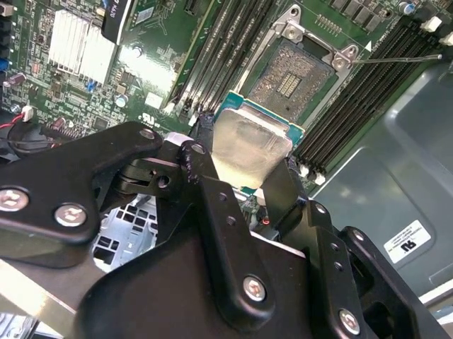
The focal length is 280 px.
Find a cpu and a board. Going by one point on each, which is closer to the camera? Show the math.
Cpu: pixel (250, 141), depth ~ 14.4 cm
Board: pixel (163, 29), depth ~ 21.3 cm
Comparison: 14.4 < 21.3
Closer to the camera: cpu
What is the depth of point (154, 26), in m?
0.211
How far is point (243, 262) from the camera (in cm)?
6.7
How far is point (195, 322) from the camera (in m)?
0.056
